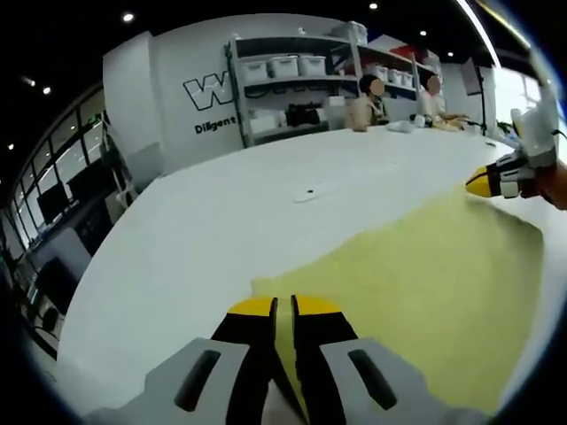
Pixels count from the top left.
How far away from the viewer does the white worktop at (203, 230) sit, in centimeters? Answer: The depth is 25.5 cm.
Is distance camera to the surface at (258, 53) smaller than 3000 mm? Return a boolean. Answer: true
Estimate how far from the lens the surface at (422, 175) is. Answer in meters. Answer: Estimated at 0.297 m.
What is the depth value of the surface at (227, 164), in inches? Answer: 23.9 in from the camera.
